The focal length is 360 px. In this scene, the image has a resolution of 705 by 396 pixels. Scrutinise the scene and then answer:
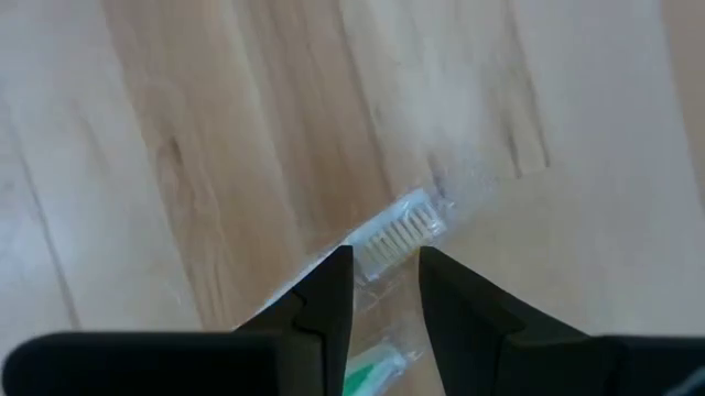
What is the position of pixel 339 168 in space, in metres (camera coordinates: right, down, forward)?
(-0.004, -0.010, 0.121)

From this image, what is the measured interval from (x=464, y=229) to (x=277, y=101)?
0.251 ft

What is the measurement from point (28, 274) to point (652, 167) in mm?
220

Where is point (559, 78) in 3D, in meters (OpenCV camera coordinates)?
(0.067, -0.040, 0.116)

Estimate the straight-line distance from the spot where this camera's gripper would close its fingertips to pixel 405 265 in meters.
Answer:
0.016

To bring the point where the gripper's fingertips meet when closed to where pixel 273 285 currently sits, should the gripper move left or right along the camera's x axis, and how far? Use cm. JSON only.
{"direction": "left", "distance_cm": 3.8}

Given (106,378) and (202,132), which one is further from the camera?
(202,132)

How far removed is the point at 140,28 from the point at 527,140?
0.136 meters

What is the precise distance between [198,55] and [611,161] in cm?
14.3

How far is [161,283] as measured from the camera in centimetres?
12.7

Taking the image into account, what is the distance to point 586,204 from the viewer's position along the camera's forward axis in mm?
119

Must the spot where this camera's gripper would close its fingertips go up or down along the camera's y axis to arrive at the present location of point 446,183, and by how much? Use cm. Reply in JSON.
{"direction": "up", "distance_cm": 2.4}

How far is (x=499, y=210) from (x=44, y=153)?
0.159 meters

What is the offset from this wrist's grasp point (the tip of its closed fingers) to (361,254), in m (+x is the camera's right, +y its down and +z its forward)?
(-0.007, 0.001, 0.014)

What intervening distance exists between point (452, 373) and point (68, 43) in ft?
0.514

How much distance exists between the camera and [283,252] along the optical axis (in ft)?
0.407

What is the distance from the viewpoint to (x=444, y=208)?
0.396 feet

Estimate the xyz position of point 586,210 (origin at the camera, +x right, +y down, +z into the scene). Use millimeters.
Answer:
(78, 4, 119)

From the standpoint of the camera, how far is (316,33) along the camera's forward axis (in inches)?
4.65

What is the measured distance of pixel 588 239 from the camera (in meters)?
0.120

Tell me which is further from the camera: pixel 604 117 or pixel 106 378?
pixel 604 117

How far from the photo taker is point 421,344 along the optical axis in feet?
0.409

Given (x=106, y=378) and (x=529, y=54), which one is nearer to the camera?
(x=106, y=378)

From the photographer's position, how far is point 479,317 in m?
0.064

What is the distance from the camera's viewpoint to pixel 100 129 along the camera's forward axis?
0.123m
